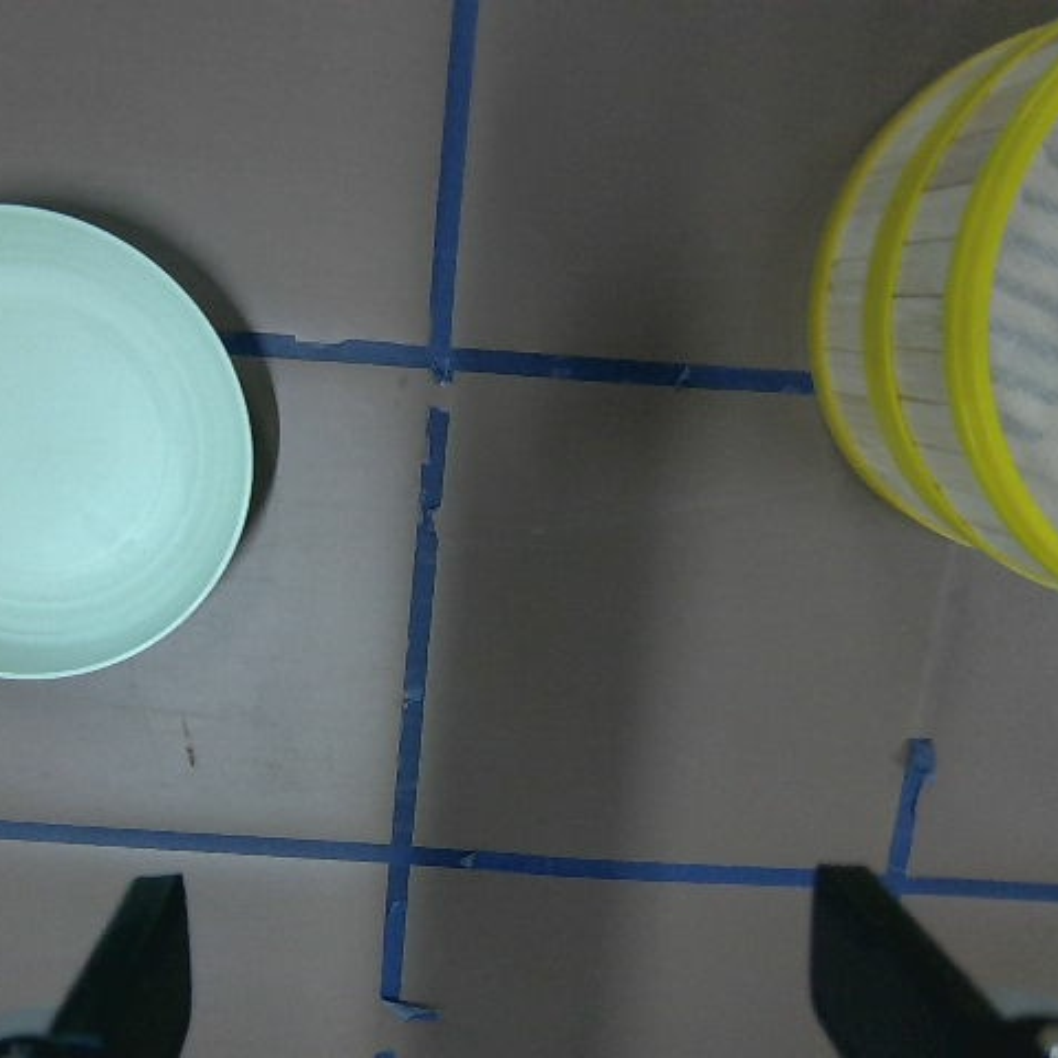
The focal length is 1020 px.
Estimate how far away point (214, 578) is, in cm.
44.0
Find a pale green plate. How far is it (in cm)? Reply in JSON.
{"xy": [14, 435], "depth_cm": 45.1}
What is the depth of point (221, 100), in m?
0.423
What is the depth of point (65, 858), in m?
0.501
